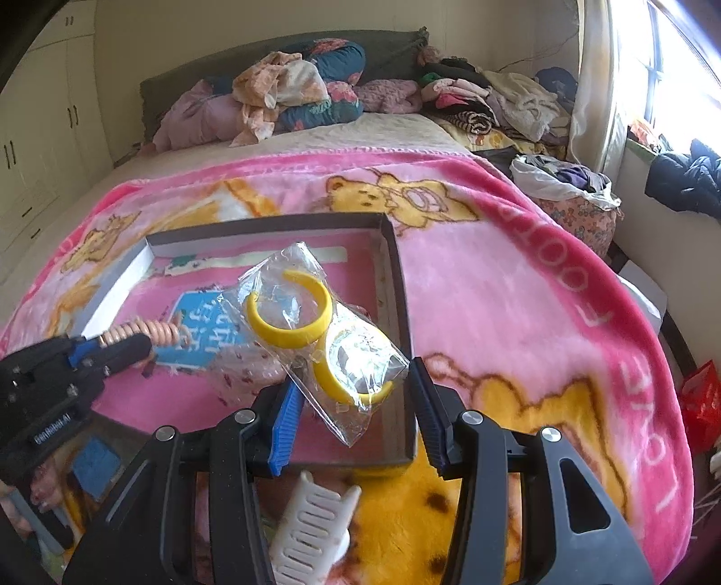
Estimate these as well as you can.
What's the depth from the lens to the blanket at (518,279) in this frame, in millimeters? 242 millimeters
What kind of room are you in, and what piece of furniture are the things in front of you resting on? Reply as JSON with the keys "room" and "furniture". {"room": "bedroom", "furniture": "bed"}
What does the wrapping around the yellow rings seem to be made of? Clear, thin plastic
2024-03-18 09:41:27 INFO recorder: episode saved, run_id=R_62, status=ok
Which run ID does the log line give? The run ID in the log line is R_62.
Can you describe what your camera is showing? My gripper is at a bed with a pink bear-patterned blanket, where a clear packet with yellow rings is in front of an open box, another black gripper is at the left, and clothes are piled at the back.
